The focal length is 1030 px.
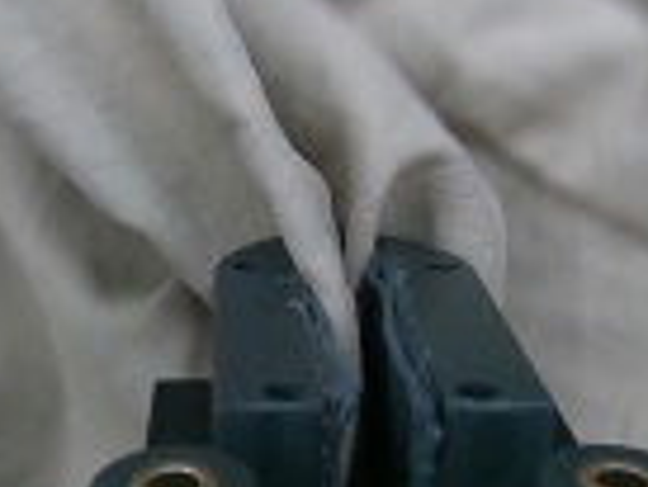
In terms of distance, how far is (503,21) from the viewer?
14.0cm

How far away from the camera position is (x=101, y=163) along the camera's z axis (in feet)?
0.39

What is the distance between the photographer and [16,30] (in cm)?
12.1

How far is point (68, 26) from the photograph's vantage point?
0.12 metres

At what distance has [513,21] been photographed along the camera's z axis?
0.460 feet

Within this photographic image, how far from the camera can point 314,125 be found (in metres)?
0.13
